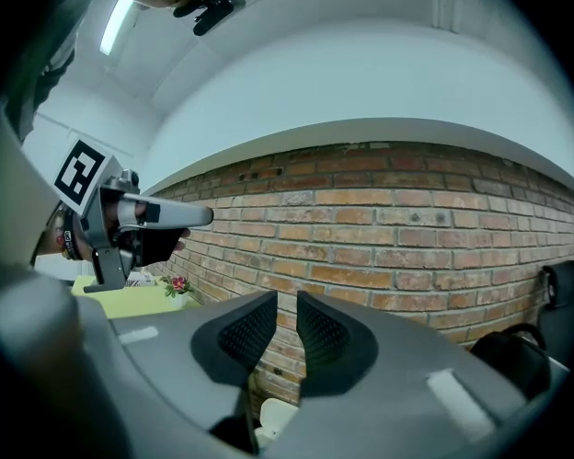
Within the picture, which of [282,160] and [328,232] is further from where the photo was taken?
[282,160]

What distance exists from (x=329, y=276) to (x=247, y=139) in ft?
1.669

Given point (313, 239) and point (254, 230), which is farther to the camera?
point (254, 230)

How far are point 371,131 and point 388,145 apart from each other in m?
0.113

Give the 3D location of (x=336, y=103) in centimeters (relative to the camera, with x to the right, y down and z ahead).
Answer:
(13.8, -35.8, 30.0)

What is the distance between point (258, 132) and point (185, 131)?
848mm

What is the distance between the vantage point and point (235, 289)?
0.511 m

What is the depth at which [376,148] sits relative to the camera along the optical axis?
36.7cm

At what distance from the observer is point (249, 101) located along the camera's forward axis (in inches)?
18.52

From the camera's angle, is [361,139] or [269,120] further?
[269,120]

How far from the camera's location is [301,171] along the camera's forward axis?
47.1 centimetres

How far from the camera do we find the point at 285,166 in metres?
0.500

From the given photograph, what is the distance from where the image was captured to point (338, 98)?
0.300 meters

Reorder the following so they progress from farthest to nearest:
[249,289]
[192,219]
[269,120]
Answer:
[249,289], [269,120], [192,219]

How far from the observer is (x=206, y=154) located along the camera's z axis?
1.704 feet

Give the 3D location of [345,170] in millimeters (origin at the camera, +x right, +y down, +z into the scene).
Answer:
(186, -188, 405)

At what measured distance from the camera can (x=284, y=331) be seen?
40.5cm

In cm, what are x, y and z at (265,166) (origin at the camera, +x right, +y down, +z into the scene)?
(-9.0, -25.8, 54.2)

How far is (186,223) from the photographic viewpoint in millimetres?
129

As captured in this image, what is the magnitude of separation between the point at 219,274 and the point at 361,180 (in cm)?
65.0

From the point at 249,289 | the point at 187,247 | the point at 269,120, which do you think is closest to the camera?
the point at 269,120

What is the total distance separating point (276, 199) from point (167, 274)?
3.097ft

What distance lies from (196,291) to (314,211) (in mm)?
692
